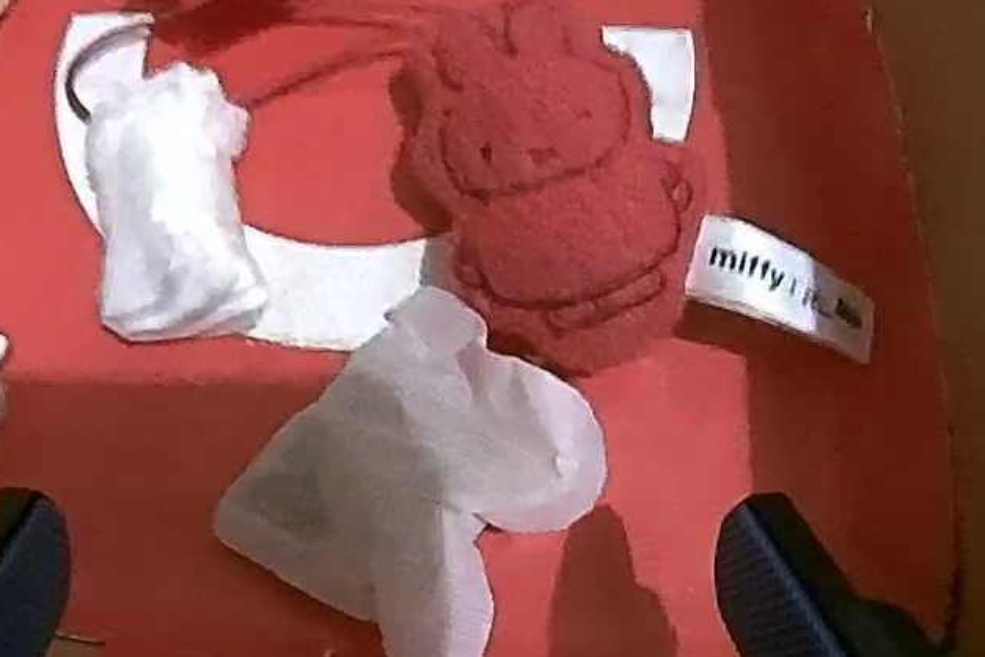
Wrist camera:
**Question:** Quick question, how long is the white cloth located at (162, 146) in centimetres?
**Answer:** about 4.9 cm

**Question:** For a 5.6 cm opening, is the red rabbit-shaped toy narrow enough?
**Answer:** yes

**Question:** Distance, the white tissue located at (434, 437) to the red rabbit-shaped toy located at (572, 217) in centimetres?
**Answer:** about 4.0 cm

